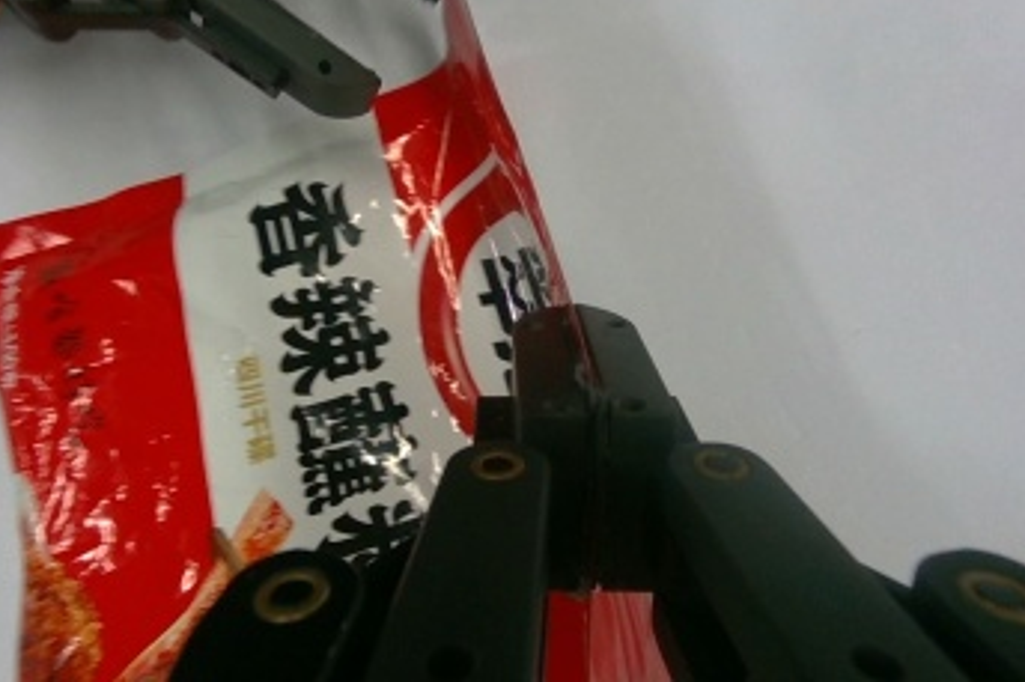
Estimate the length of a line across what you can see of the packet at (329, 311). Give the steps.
True size ≈ 13.7 cm
Endpoints: (19, 478), (534, 201)
Size in pixels = √((534 − 19)² + (478 − 201)²) = 585 px
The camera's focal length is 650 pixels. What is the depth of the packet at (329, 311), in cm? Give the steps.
Depth = focal length × true size / size in pixels = 650 × 13.7 / 585 = 15.2 cm
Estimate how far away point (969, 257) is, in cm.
14.1
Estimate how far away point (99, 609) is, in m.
0.138
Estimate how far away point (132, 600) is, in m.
0.137
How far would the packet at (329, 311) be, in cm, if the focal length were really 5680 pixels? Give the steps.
Depth = focal length × true size / size in pixels = 5680 × 13.7 / 585 = 133.0 cm
